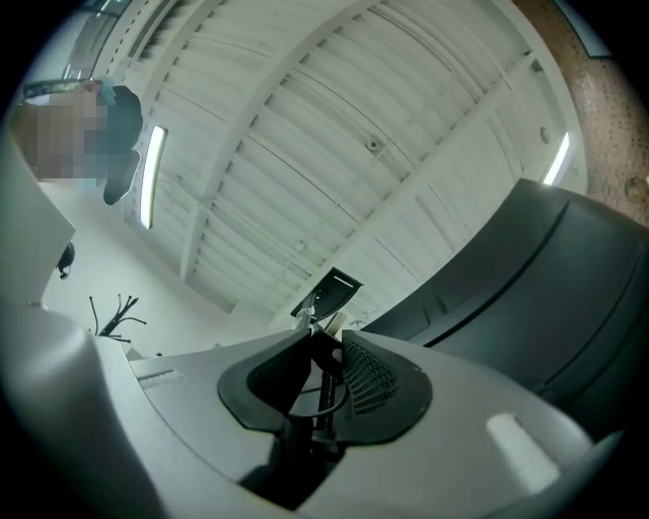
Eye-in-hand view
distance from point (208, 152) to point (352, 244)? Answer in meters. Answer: 1.732
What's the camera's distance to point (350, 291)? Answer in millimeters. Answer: 441
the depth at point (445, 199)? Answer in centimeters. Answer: 124.6
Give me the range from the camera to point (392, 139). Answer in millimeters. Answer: 1044
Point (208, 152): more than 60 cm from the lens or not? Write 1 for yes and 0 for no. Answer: 1
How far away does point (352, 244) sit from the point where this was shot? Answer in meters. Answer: 1.389
